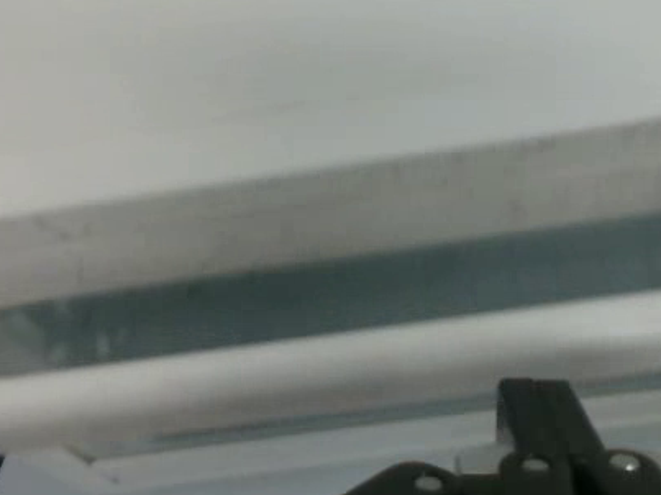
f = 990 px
[request] The point seen at <307, 376> — depth? Reply in plain English.
[reply] As far as I can tell, the point seen at <307, 376> is 25.0 cm from the camera.
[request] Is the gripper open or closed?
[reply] Can't tell from this view
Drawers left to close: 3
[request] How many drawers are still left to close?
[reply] 3 drawers
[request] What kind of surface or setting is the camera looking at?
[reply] It is very close to smooth white and grey surfaces with a rounded edge or bar, but the wider setting can't be seen.
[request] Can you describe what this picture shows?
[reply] A blurry close-up of pale, slightly slanted horizontal bands and a rounded pale bar with a grey-blue strip between them, and part of a black gripper with screws at the lower right.
